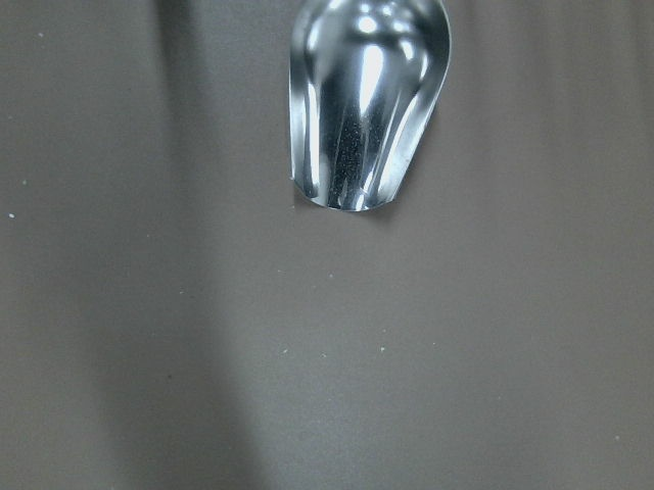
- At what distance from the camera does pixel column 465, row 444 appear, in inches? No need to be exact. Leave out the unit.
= 13
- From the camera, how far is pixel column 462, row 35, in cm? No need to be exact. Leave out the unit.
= 32
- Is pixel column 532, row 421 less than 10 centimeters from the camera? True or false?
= false
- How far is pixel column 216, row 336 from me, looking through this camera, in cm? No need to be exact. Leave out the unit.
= 32
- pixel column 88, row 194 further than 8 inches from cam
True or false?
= true
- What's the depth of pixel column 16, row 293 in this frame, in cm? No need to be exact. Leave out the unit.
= 31
